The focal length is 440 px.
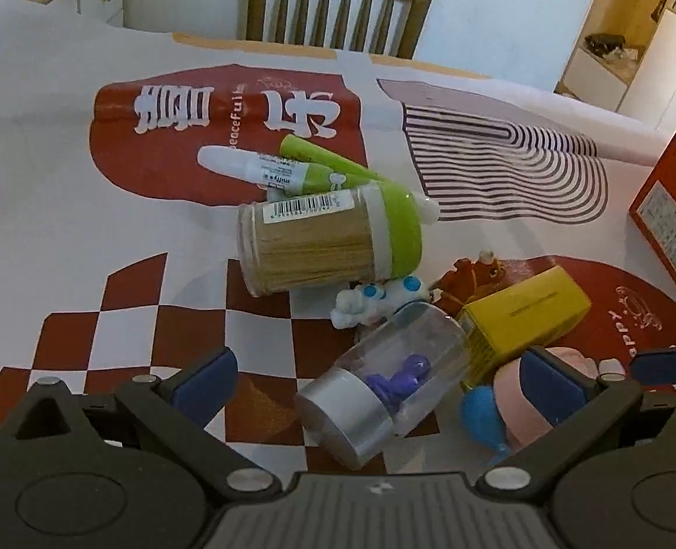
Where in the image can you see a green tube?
(326, 157)

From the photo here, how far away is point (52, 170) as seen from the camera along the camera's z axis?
0.834ft

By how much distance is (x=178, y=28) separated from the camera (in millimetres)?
947

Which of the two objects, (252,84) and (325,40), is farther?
(325,40)

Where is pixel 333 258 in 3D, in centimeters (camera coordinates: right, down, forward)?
(-0.2, -0.7, 19.2)

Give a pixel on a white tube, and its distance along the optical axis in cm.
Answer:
(261, 168), 24.2 cm

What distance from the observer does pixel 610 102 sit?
2.25 m

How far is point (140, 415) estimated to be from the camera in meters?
0.08

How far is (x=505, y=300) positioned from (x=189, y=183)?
0.649ft

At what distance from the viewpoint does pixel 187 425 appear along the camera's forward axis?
0.08m

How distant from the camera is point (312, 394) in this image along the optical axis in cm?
15.5

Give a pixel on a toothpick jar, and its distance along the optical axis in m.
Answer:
[320,242], 0.190 m

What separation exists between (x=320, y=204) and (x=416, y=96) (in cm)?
26.8

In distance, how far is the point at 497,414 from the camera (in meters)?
0.17

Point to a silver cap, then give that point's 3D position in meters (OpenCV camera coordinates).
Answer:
(347,417), at (0.003, 0.050, 0.148)

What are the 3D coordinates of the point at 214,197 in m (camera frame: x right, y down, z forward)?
(-0.076, -0.046, 0.259)

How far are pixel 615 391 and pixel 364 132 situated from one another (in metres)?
0.29

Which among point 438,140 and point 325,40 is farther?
point 325,40

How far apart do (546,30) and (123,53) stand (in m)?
1.19

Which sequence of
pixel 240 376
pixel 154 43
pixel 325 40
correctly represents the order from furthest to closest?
1. pixel 325 40
2. pixel 154 43
3. pixel 240 376

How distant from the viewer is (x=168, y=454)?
0.07 meters
